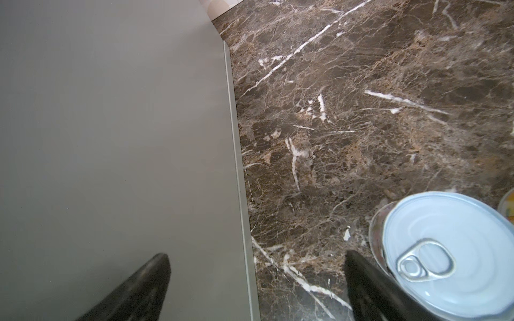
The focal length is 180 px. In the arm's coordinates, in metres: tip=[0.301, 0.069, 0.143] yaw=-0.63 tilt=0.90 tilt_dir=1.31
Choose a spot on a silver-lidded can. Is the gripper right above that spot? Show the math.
Silver-lidded can: pixel (450, 255)
Spot straight below the gripper: (302, 244)
Offset right in the image ≈ 0.107 m
Offset up in the image ≈ 0.000 m
Image right, in the arm's axes = (cos(yaw), sin(yaw)) = (cos(-0.63), sin(-0.63)) = (0.808, -0.589)
Image up, in the arm's axes = (-sin(yaw), cos(yaw)) = (0.589, 0.808)
Move = offset right · image right + offset up · image up = 0.107 · (0.808, -0.589) + 0.000 · (0.589, 0.808) = (0.086, -0.063) m
New position = tip + move = (0.301, 0.069) + (0.086, -0.063) = (0.387, 0.006) m
Length of the move = √(0.086² + (-0.063)²) = 0.107 m
Lined up (within 0.02 m)? 0.107 ≥ 0.02, so no
